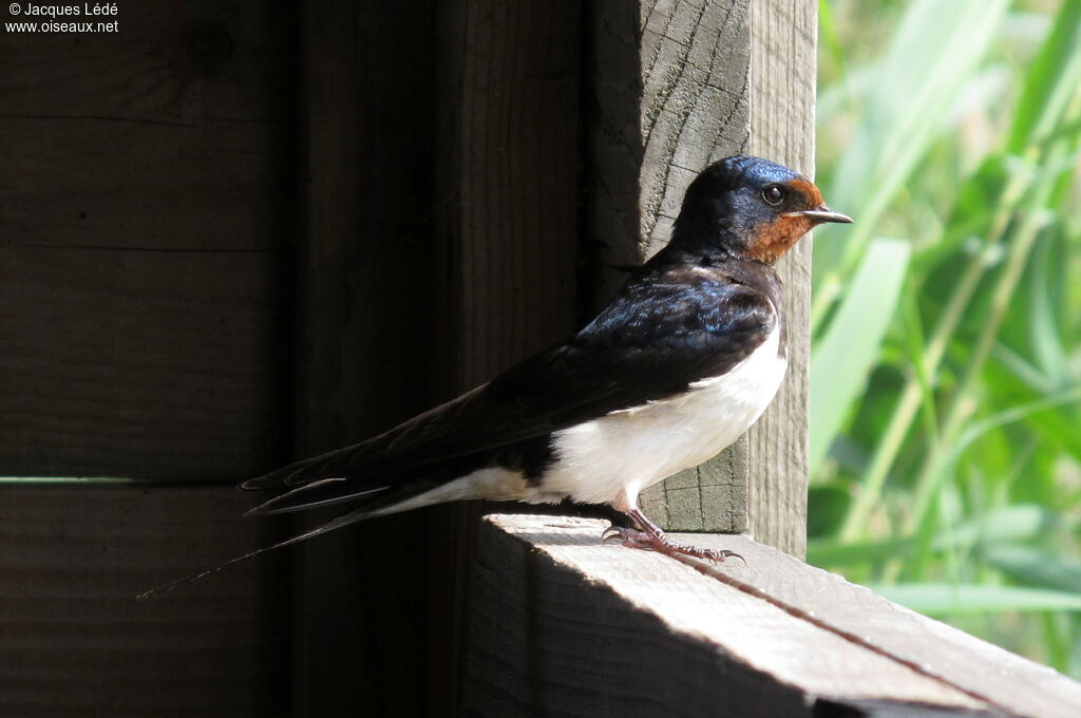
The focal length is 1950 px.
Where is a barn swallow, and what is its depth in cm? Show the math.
Position in the image: (605, 383)
Edge pixels: (222, 567), (849, 221)
Span in pixels = √((849 - 222)² + (567 - 221)²) = 716 px
Real span ≈ 15.8 cm
Depth = focal length × real span / span in pixels = 1950 × 15.8 / 716 = 43.0 cm
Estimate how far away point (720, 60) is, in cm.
40.9
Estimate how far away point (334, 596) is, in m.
0.431
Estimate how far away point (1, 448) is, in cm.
42.4
